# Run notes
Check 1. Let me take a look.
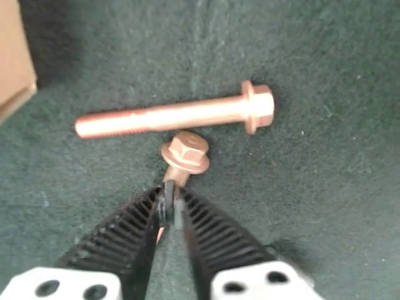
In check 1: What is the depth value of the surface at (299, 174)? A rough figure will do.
137 mm
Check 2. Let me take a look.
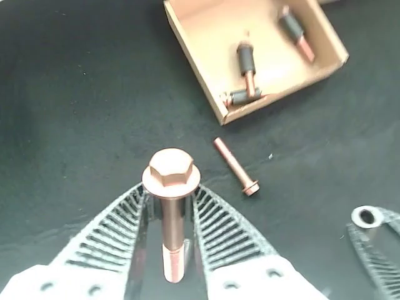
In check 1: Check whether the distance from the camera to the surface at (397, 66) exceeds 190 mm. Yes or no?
no
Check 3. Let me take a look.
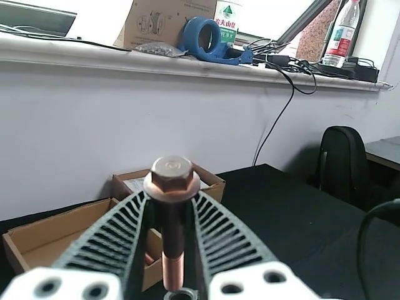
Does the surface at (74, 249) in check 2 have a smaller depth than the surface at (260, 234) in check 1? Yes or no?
yes
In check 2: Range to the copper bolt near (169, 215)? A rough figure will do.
118 mm
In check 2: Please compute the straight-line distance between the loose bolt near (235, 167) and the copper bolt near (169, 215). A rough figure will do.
203 mm
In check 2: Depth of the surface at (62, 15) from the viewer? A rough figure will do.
347 mm
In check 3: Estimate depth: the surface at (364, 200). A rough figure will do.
966 mm
